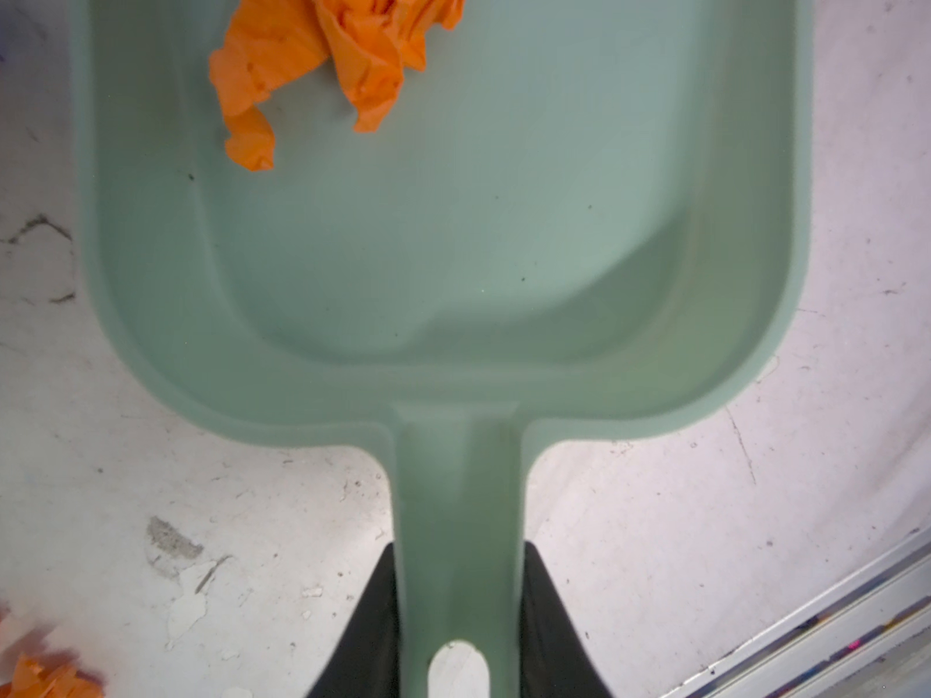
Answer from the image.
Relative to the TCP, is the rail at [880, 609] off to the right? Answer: yes
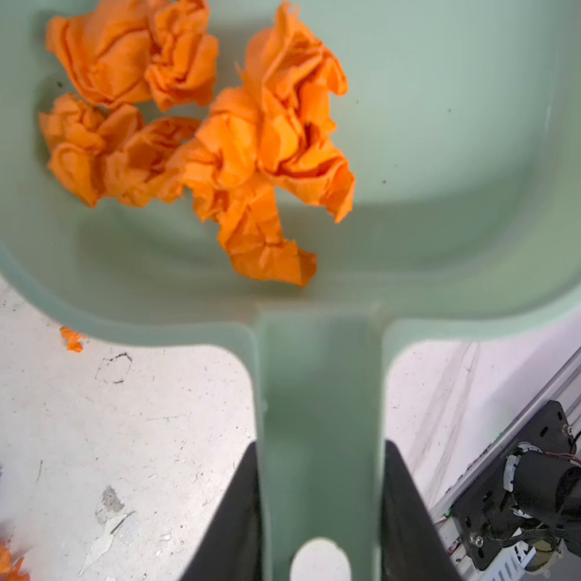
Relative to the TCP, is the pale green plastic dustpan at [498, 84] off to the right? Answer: yes
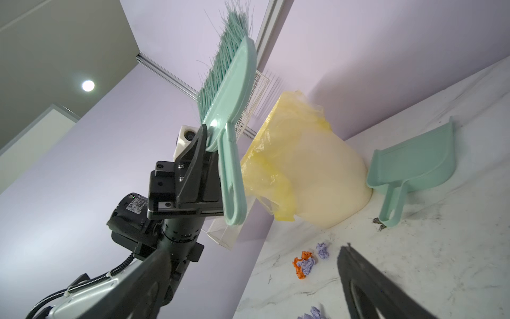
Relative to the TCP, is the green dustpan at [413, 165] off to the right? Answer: yes
